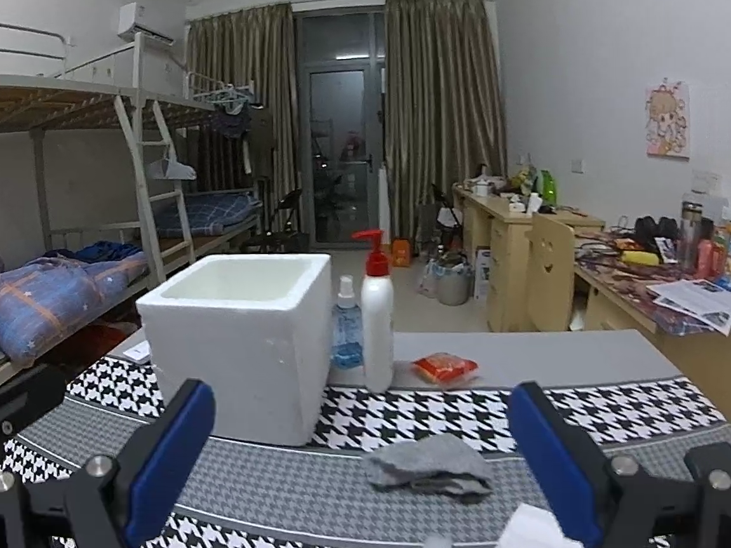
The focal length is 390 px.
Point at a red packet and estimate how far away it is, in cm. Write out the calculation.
Pixel: (445, 367)
Endpoints: (412, 363), (473, 377)
Apparent size = √((473 − 412)² + (377 − 363)²) = 63 px
True size ≈ 8.4 cm
Depth = focal length × true size / apparent size = 390 × 8.4 / 63 = 52.0 cm
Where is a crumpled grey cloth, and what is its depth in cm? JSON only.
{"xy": [426, 469], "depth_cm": 30.5}
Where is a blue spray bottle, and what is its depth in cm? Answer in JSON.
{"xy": [347, 323], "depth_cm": 52.2}
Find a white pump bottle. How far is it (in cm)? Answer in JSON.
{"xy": [378, 314], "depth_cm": 44.6}
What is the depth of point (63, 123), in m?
1.909
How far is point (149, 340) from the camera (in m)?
0.358
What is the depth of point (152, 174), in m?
2.013
